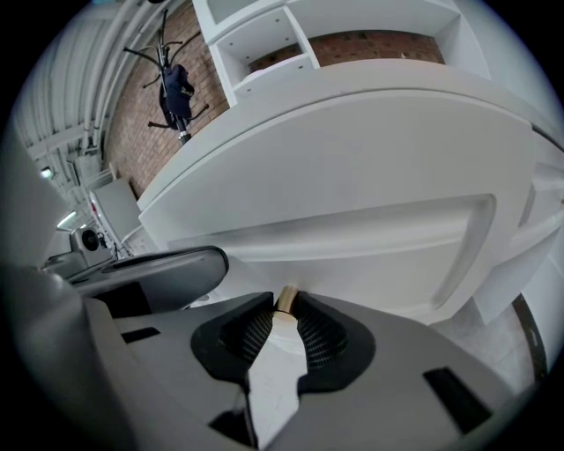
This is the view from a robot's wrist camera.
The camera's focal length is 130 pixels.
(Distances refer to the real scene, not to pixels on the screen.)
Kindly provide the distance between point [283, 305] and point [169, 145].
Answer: 137.8 cm
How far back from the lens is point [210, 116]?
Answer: 62.2 cm
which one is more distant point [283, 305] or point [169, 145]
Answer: point [169, 145]
